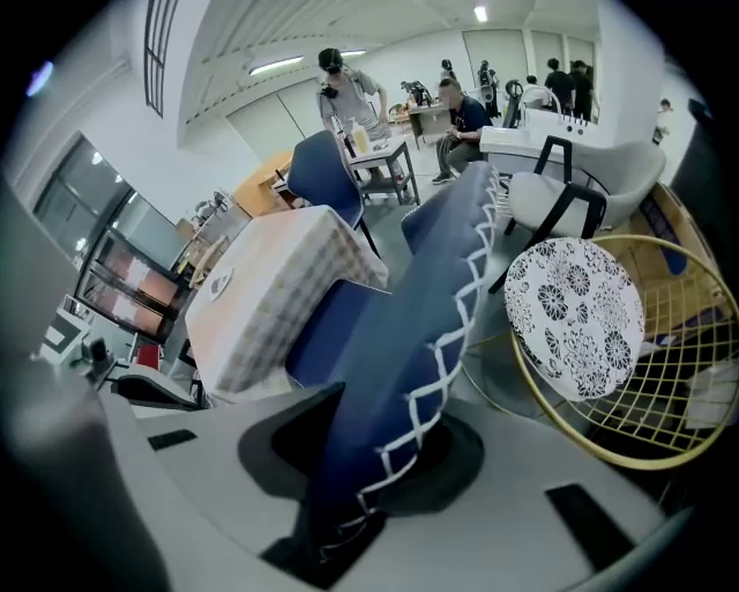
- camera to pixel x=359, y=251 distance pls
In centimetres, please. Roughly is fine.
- approximately 62 centimetres
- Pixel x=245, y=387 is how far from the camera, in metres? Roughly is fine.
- approximately 0.40 metres
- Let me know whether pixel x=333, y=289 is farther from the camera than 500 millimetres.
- yep
